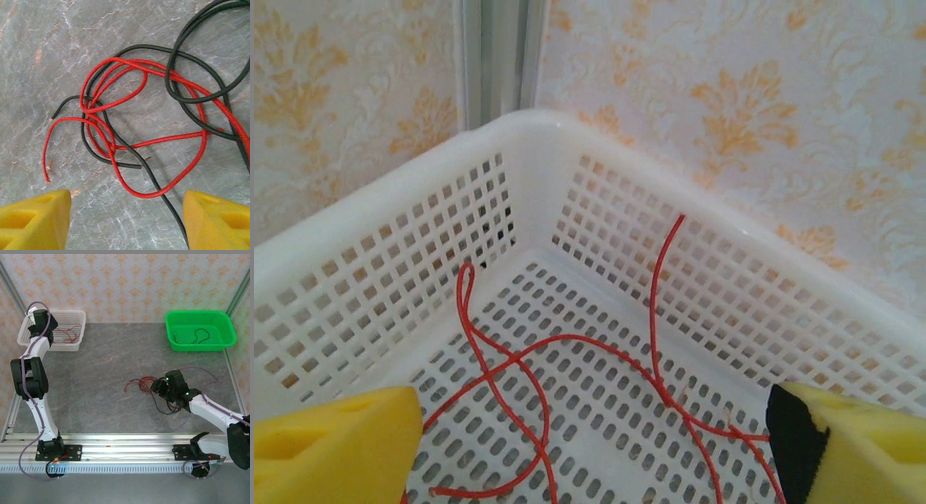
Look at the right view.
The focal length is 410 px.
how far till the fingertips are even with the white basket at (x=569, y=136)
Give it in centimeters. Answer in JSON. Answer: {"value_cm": 20.5}
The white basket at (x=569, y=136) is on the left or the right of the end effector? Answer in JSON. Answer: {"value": "left"}
